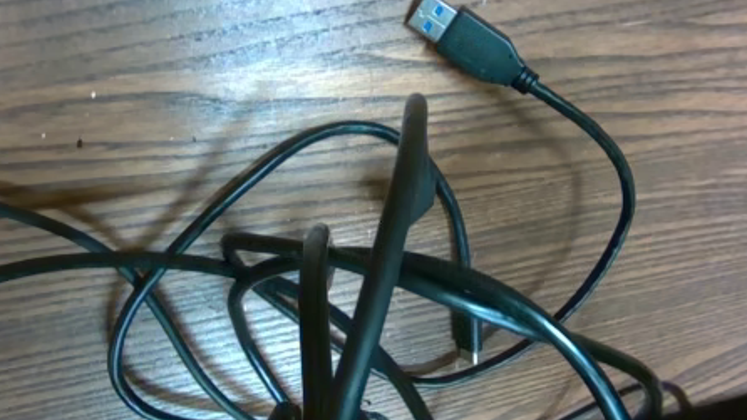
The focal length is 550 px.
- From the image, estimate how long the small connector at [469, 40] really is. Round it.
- 0.05 m
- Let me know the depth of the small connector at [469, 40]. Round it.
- 0.18 m
